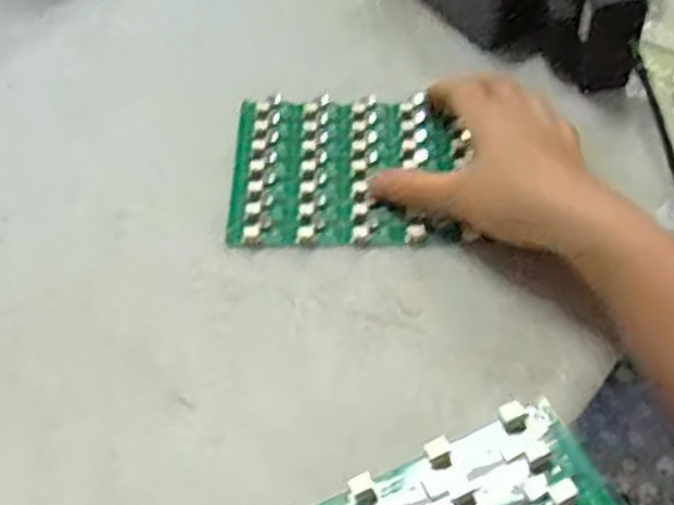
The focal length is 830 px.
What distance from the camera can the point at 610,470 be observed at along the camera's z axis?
761 millimetres

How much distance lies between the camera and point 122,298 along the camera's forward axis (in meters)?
0.444

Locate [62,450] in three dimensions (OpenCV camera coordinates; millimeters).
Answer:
(-129, 93, 391)

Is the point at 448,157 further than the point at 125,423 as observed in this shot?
Yes

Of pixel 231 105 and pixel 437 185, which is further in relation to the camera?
pixel 231 105

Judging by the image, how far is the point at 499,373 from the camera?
1.312 ft

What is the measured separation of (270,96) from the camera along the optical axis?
520 mm

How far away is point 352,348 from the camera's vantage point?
1.365 ft

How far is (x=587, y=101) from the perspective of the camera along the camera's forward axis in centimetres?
51.9

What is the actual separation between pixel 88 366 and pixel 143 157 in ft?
0.471

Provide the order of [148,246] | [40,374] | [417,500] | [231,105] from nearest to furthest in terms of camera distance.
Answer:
[417,500] < [40,374] < [148,246] < [231,105]

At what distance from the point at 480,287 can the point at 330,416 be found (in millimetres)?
106

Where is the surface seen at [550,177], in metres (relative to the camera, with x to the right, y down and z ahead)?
(0.103, -0.037, 0.401)

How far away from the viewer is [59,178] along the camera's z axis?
49.5 cm

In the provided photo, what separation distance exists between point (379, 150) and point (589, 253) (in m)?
0.156

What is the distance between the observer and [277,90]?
53.4 cm

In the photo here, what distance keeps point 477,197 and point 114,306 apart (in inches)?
7.83

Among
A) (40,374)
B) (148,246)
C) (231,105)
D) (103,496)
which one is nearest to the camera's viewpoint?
(103,496)

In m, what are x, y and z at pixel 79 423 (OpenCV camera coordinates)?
(-0.124, 0.082, 0.400)

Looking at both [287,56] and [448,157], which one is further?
[287,56]

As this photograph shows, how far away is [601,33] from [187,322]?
295 mm

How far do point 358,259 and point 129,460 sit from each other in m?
0.155

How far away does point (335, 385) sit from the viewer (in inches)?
15.88
